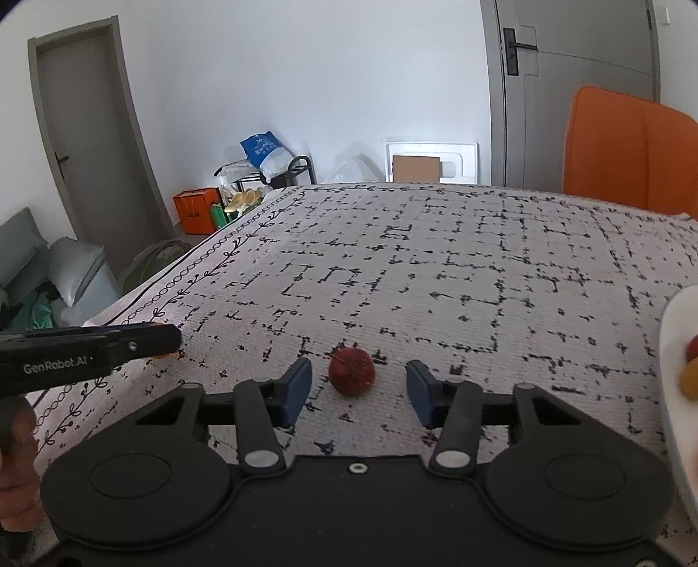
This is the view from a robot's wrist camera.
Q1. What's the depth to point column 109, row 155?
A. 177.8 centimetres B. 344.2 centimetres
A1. A

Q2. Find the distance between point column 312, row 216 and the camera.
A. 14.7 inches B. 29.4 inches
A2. A

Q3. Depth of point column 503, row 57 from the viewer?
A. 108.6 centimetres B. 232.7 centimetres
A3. A

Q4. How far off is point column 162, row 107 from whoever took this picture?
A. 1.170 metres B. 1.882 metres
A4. B

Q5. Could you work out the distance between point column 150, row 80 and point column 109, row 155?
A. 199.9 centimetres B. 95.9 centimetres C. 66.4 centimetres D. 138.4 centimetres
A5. C

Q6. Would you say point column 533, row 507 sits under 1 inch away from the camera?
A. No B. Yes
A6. A

